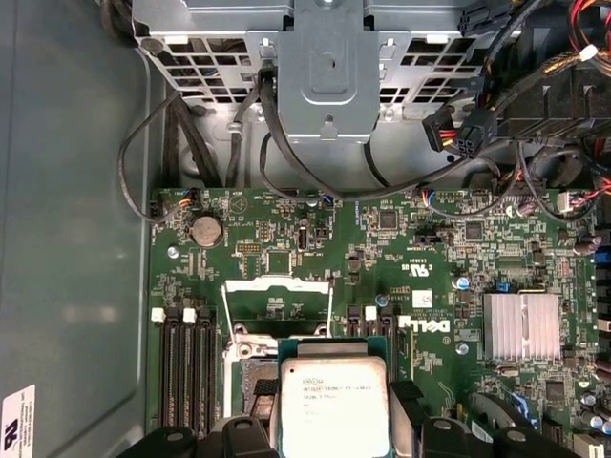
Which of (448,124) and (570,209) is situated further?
(570,209)

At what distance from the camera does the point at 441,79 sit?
9.09 inches

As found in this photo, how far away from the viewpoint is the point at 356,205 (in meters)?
0.258

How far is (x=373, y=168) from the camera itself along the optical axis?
0.263 m

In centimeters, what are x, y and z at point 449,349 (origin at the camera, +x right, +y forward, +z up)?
(9.6, 25.1, -7.7)

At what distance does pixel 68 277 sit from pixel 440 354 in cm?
22.3

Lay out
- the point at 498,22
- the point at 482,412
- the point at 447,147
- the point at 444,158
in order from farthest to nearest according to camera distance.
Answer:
1. the point at 444,158
2. the point at 447,147
3. the point at 482,412
4. the point at 498,22

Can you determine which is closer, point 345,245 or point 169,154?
point 345,245

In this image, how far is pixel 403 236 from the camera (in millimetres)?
256

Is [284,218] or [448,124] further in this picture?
[284,218]

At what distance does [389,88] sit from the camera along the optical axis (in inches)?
9.68

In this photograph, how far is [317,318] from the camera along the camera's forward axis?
25.3 cm

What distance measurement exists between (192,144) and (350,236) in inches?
5.12

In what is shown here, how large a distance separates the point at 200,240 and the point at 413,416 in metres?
0.179

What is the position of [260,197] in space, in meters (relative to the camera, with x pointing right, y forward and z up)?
(-0.031, 0.259, 0.025)

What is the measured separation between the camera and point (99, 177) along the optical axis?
0.663ft

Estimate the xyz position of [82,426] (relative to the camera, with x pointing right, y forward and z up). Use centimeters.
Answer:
(-11.1, 18.5, -9.6)

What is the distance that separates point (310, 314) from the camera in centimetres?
25.4

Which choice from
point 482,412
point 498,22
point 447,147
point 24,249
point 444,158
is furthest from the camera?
point 444,158

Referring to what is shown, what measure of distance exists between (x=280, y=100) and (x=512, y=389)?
0.235 meters

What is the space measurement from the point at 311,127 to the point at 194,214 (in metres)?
0.120

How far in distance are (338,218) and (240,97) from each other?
10.8 cm

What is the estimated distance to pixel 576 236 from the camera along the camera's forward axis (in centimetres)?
25.4
